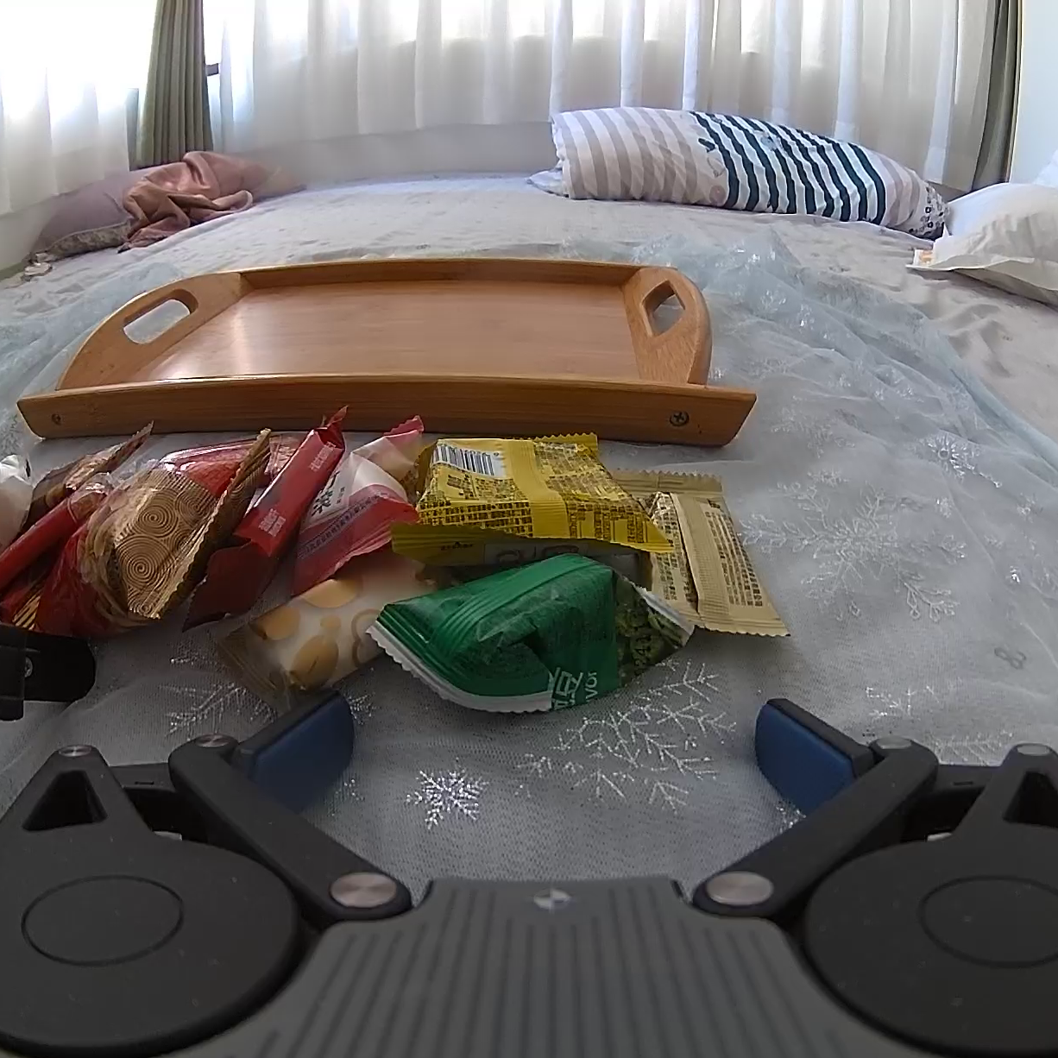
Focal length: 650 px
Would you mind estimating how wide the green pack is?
3.5 centimeters.

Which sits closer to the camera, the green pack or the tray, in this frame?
The green pack.

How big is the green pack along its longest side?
5.8 centimeters.

